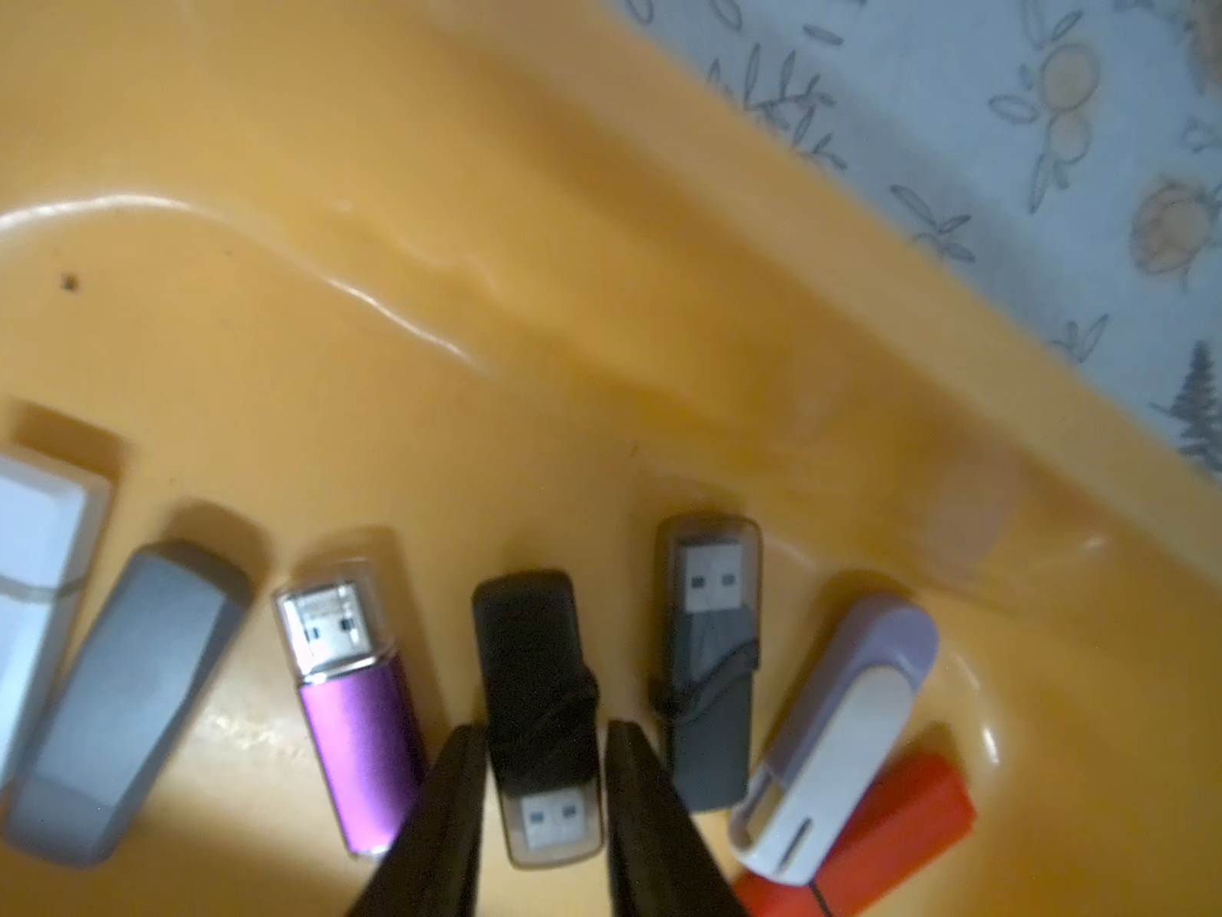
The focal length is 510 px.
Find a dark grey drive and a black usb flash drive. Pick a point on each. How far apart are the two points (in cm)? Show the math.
Dark grey drive: at (709, 674), depth: about 9.6 cm
Black usb flash drive: at (538, 689), depth: about 9.2 cm
Gap in the image plane: about 3.2 cm
Depth gap = 9.6 - 9.2 = 0.4 cm
Distance = sqrt(gap in the image plane^2 + depth gap^2) = sqrt(3.2^2 + 0.4^2) = 3.2 cm
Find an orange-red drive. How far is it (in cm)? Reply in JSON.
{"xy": [904, 827], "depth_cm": 11.0}
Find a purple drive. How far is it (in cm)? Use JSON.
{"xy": [358, 731], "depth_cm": 9.0}
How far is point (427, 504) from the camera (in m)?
0.09
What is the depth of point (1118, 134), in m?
0.10
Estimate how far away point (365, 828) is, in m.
0.09
